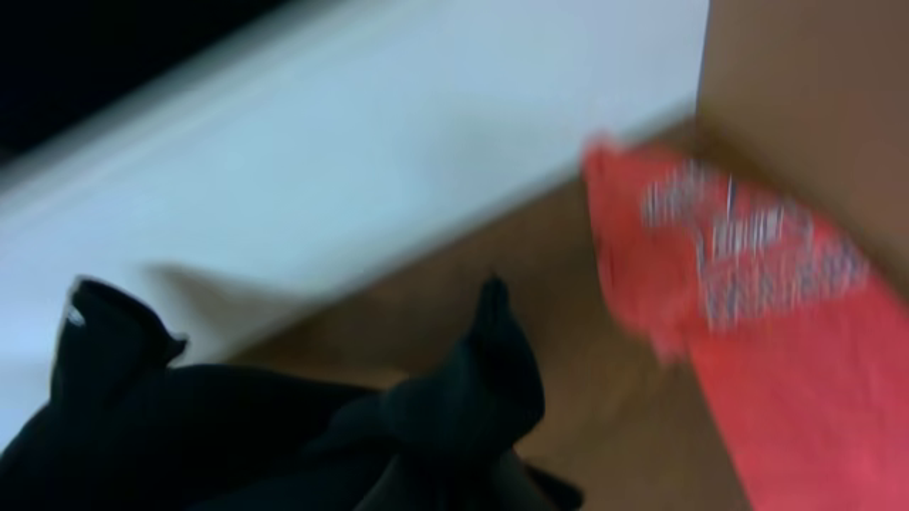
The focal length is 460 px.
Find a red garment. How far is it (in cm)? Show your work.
Pixel: (736, 278)
Edges: (695, 368), (857, 250)
Size in the image = sqrt((857 - 695)^2 + (368 - 250)^2) = 200 px
Real size ≈ 23.7 cm
Distance = focal length * real size / size in the image = 460 * 23.7 / 200 = 54.5 cm
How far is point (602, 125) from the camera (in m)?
0.672
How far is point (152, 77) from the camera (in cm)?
43.5
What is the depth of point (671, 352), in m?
0.549
